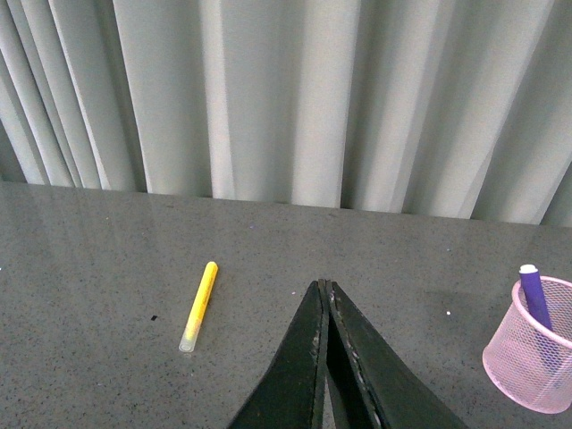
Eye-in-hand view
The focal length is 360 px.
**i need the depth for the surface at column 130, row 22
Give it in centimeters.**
The surface at column 130, row 22 sits about 47.9 cm away.

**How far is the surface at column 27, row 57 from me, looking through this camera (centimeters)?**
Roughly 52.7 cm from the viewpoint.

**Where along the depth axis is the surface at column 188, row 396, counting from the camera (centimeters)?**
Approximately 33.1 cm.

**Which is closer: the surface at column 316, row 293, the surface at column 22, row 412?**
The nearer one is the surface at column 316, row 293.

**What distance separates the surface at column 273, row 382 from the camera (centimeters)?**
Its depth is about 6.3 cm.

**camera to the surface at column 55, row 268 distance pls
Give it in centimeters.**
Somewhere near 47.6 cm.

